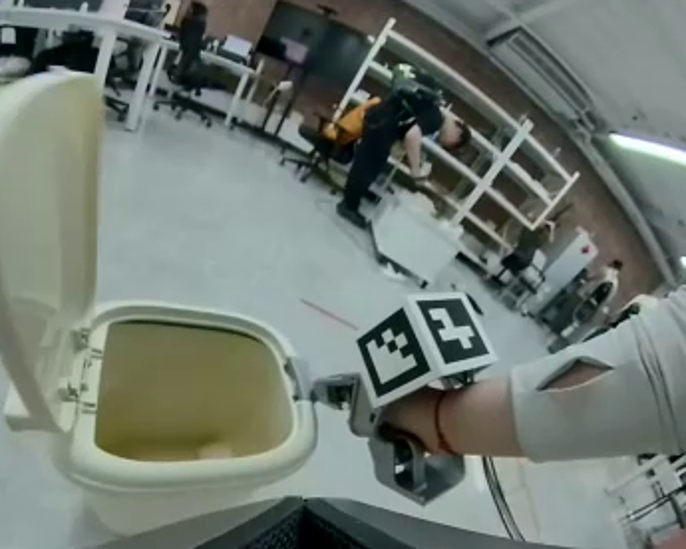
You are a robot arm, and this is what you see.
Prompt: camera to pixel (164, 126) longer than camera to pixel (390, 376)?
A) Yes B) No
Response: A

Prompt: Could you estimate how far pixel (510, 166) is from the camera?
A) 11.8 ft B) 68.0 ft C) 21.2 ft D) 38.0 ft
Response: A

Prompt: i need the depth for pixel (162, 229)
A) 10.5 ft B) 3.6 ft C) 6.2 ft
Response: B

